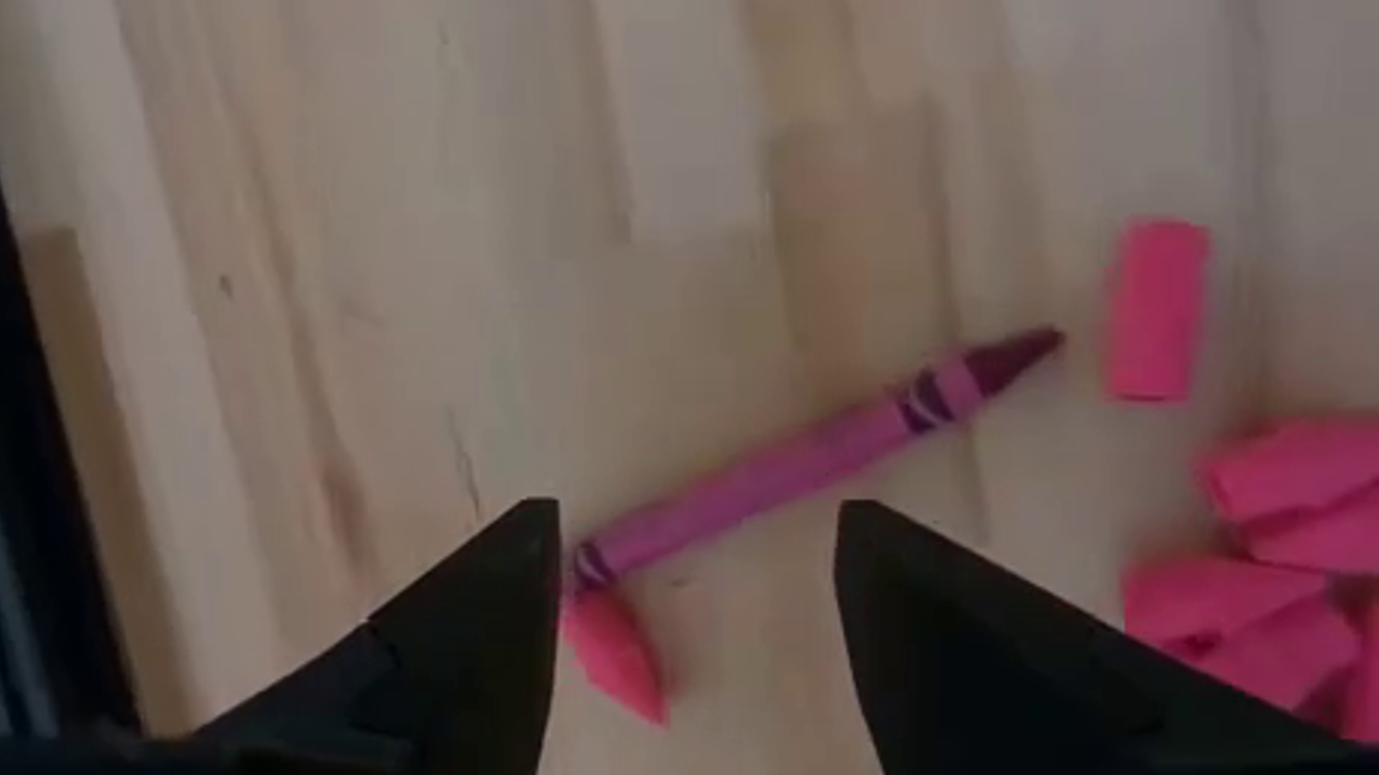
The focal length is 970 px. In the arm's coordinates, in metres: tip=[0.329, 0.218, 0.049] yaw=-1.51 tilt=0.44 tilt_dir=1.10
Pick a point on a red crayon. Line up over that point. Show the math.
Red crayon: pixel (931, 402)
Spot straight below the gripper: (804, 463)
Gap right in the picture ≈ 0.019 m
Gap up in the picture ≈ 0.011 m
Picture right, in the arm's axes = (cos(yaw), sin(yaw)) = (cos(-1.51), sin(-1.51)) = (0.061, -0.998)
Picture up, in the arm's axes = (-sin(yaw), cos(yaw)) = (0.998, 0.061)
Move = gap right × picture right + gap up × picture up = 0.019 × (0.061, -0.998) + 0.011 × (0.998, 0.061) = (0.012, -0.018) m
New position = tip + move = (0.329, 0.218) + (0.012, -0.018) = (0.341, 0.200) m
Distance to move = √(0.012² + (-0.018)²) = 0.022 m
Lined up already (within 0.02 m)? 0.022 ≥ 0.02, so no
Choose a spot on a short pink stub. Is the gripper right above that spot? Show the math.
Short pink stub: pixel (1156, 309)
Spot straight below the gripper: (804, 463)
Gap right in the picture ≈ 0.048 m
Gap up in the picture ≈ 0.025 m
Picture right, in the arm's axes = (cos(yaw), sin(yaw)) = (cos(-1.51), sin(-1.51)) = (0.061, -0.998)
Picture up, in the arm's axes = (-sin(yaw), cos(yaw)) = (0.998, 0.061)
Move = gap right × picture right + gap up × picture up = 0.048 × (0.061, -0.998) + 0.025 × (0.998, 0.061) = (0.028, -0.046) m
New position = tip + move = (0.329, 0.218) + (0.028, -0.046) = (0.357, 0.172) m
Distance to move = √(0.028² + (-0.046)²) = 0.054 m
Lined up (within 0.02 m)? 0.054 ≥ 0.02, so no
